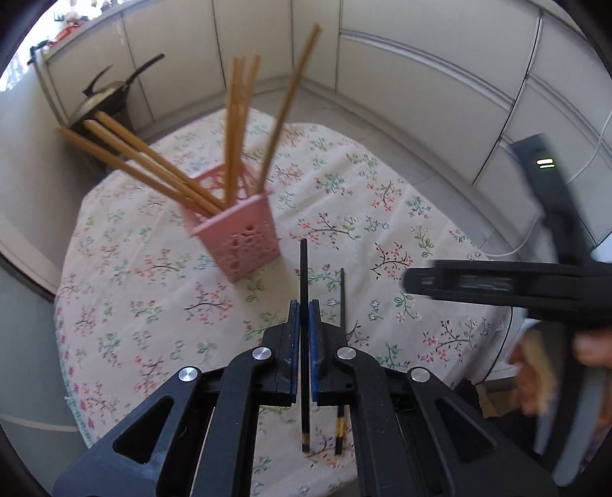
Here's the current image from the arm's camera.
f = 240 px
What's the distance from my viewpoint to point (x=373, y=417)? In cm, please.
4.8 centimeters
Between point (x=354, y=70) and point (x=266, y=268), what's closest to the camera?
point (x=266, y=268)
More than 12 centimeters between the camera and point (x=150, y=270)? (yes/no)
yes
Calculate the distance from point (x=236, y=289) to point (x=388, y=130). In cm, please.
89.7 centimeters
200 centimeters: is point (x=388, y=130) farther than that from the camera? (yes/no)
no
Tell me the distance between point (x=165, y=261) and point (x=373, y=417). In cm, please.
30.0 centimeters
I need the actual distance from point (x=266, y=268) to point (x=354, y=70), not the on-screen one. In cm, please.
93.2 centimeters
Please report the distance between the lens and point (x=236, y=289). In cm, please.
25.2 centimeters
